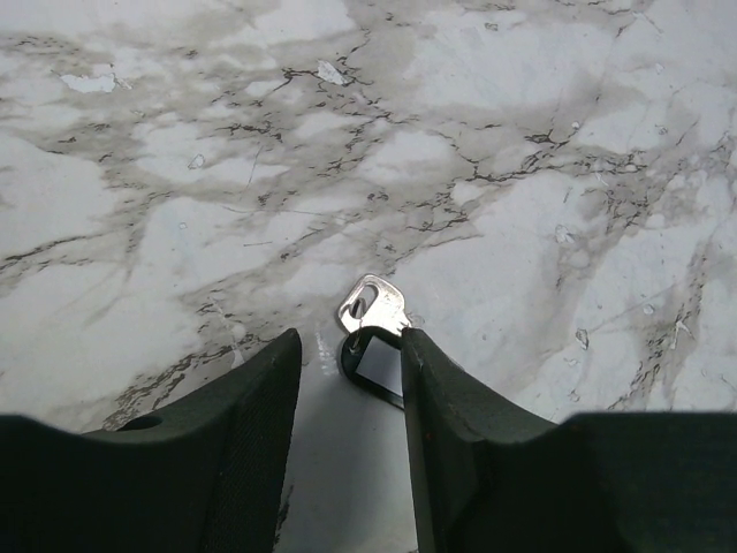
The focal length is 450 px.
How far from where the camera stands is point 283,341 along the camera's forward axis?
0.427 ft

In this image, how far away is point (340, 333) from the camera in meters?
0.16

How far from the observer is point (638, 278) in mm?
207

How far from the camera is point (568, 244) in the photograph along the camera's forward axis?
0.652ft

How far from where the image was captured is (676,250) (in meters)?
0.22

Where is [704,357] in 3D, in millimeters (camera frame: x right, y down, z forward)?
(154, 35, 208)

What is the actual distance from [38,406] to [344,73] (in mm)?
159

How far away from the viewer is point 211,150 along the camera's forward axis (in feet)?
0.53

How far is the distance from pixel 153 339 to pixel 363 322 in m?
0.07

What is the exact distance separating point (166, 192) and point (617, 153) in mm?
207

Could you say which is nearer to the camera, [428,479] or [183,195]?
[428,479]

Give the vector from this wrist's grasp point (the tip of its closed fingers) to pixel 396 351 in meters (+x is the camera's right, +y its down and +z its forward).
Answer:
(0.016, 0.006, 0.012)

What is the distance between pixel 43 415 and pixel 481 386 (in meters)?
0.12

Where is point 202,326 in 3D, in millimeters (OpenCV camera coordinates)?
(-55, 14, 146)

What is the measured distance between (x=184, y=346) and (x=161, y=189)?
0.177ft

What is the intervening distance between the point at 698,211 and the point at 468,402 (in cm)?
21.7

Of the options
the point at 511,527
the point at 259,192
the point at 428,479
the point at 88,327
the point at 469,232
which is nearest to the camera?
the point at 511,527

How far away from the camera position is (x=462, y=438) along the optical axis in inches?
2.51

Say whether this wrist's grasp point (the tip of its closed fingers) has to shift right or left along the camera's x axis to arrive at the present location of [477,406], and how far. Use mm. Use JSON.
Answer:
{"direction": "right", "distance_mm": 26}

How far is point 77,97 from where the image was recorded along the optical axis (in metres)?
0.15

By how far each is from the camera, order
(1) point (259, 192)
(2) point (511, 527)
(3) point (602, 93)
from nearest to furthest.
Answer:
(2) point (511, 527), (1) point (259, 192), (3) point (602, 93)

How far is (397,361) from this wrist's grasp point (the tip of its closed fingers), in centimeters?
2.2

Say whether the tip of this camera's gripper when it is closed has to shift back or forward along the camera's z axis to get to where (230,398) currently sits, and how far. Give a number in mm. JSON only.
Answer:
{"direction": "back", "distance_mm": 62}

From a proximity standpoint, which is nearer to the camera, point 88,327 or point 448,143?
point 88,327

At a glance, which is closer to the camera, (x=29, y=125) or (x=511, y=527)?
(x=511, y=527)

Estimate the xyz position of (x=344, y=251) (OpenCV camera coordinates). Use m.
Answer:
(-0.010, -0.011, 0.166)

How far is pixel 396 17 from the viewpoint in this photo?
20.0cm
